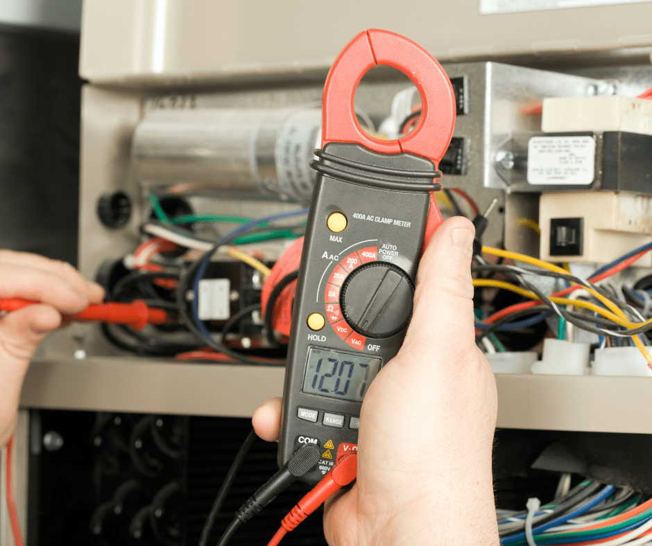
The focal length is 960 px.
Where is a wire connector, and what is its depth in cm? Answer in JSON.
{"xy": [280, 481], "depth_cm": 40.6}
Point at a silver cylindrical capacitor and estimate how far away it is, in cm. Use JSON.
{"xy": [229, 152], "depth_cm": 56.1}
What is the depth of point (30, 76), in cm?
59.4
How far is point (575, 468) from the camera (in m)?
0.468
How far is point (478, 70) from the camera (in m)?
0.478
